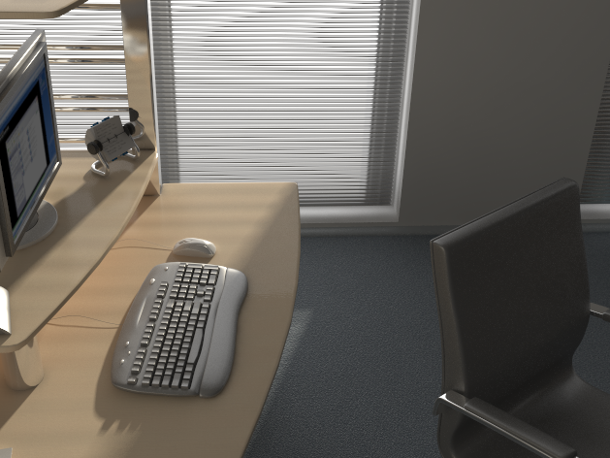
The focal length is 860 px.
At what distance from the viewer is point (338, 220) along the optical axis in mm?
3755

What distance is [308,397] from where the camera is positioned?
294 centimetres

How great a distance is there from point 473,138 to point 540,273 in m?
1.56

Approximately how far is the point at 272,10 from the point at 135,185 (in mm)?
1207

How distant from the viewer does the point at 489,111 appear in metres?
3.48

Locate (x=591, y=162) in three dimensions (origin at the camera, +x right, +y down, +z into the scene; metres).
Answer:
(1.26, -0.29, 3.74)

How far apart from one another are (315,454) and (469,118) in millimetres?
1525

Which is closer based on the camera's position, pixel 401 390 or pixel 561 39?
pixel 401 390

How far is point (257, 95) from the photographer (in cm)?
345

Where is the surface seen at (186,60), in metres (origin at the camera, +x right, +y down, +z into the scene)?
(-0.46, -0.66, 3.34)

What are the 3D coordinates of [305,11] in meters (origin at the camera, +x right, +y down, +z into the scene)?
(0.00, -0.84, 3.26)

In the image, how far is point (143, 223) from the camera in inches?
97.4

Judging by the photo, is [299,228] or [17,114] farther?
[299,228]

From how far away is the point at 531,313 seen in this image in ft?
6.80

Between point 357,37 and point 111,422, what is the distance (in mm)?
1974

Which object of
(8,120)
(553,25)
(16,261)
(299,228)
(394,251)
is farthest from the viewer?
(394,251)

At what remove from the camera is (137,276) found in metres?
2.27

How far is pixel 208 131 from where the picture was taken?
11.6 ft

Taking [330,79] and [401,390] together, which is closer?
[401,390]

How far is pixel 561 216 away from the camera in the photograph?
2095 mm

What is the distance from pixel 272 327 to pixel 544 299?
0.67 meters

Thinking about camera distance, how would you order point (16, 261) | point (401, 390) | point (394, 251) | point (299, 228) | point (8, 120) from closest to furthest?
point (8, 120)
point (16, 261)
point (299, 228)
point (401, 390)
point (394, 251)

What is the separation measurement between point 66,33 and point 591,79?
208cm
